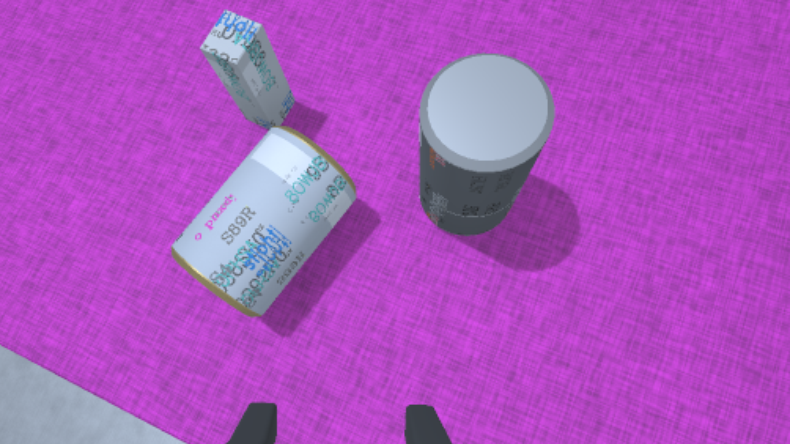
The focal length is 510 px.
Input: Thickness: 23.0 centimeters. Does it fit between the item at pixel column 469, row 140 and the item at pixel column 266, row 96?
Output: nope
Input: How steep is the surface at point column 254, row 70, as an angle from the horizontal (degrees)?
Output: 90
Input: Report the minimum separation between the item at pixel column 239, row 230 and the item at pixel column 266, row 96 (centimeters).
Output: 2.3
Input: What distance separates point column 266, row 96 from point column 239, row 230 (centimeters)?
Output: 11.3
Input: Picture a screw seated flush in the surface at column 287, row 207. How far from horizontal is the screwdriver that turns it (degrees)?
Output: 60
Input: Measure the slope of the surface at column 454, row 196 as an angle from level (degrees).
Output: 90
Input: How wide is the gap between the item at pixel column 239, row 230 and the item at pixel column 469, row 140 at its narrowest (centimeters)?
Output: 4.2
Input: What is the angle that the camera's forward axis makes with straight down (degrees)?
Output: 18
